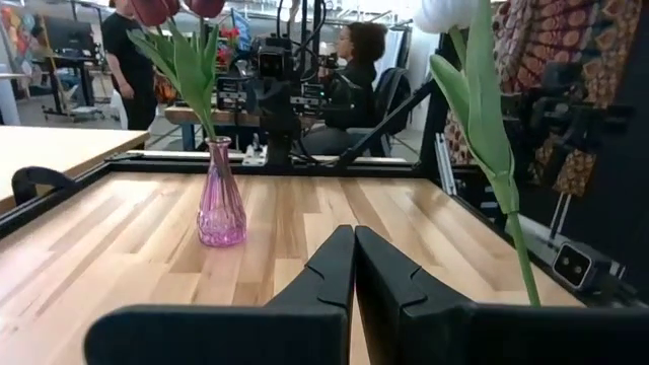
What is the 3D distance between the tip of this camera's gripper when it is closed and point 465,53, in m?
0.12

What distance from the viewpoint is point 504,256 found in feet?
1.58

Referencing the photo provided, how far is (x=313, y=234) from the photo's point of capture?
50.6 cm

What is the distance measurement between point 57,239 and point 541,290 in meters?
0.64

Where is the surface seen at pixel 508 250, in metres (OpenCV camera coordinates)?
(0.275, 0.100, 0.494)

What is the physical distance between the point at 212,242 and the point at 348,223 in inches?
8.52

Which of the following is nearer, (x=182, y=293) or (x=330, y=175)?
(x=182, y=293)

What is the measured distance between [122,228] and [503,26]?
3340 millimetres

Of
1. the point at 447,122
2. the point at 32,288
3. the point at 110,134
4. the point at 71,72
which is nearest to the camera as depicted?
the point at 32,288

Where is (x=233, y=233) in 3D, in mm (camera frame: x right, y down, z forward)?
(-130, 68, 459)

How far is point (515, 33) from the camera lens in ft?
8.68

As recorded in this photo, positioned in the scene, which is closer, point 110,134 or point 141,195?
point 141,195

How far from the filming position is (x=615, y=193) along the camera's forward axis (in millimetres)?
2006

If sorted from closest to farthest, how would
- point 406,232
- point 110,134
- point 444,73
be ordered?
1. point 444,73
2. point 406,232
3. point 110,134

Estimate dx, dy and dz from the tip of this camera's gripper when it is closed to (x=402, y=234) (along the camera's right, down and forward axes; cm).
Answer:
(11.0, 6.0, 41.5)

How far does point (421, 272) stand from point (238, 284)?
13.64 inches

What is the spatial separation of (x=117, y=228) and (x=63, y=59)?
5.67m

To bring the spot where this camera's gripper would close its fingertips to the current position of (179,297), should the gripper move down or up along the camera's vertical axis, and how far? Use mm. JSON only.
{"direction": "down", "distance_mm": 103}

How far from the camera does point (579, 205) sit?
2224 mm

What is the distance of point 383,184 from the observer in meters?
0.74

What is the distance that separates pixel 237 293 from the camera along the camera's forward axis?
0.37 m

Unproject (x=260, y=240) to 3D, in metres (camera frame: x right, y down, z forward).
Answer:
(-0.096, 0.081, 0.476)

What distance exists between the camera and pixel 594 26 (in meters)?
2.06

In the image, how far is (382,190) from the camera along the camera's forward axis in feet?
2.31

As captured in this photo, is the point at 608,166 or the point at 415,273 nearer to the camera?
the point at 415,273

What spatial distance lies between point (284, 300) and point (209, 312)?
27mm

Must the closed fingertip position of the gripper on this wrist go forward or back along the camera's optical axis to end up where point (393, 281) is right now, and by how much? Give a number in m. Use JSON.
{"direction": "back", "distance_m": 0.041}
